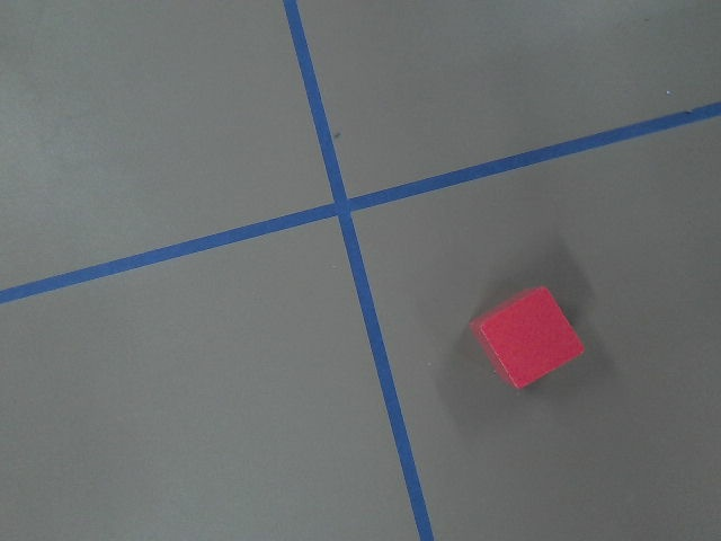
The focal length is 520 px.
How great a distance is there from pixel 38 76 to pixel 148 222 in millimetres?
151

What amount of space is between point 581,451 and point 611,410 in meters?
0.036

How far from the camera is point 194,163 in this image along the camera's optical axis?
40.5 centimetres

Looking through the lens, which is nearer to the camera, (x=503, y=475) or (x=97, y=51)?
(x=503, y=475)

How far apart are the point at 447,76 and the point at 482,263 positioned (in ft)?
0.478

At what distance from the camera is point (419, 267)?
15.46 inches

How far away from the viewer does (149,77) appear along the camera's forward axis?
41.1 cm

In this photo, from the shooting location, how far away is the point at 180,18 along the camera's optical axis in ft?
1.355

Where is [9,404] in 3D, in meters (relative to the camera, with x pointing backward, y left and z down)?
(-0.401, 0.271, 0.101)

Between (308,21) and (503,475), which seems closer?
(503,475)

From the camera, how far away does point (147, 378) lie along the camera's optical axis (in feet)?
1.303

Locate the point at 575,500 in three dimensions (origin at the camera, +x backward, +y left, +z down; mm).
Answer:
(-378, -155, 165)

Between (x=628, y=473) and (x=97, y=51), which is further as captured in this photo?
(x=97, y=51)

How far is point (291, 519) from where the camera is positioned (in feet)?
1.267

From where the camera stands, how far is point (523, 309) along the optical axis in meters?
0.339

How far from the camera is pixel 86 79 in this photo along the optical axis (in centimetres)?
41.4

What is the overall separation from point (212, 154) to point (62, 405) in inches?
8.80

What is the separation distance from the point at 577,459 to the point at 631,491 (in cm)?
4.5

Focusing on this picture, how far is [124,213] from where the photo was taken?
1.331 ft

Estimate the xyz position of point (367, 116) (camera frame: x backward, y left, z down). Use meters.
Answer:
(-0.401, -0.006, -0.120)

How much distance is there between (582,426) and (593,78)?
260 millimetres
